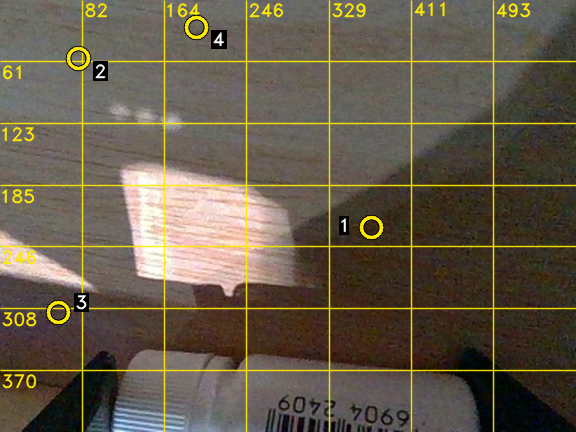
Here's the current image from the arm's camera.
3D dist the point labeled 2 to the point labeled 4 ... 0.8 inches
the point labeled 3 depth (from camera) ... 4.6 inches
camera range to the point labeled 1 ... 3.6 inches
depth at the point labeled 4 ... 3.3 inches
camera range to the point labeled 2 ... 3.5 inches
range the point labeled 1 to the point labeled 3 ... 2.6 inches
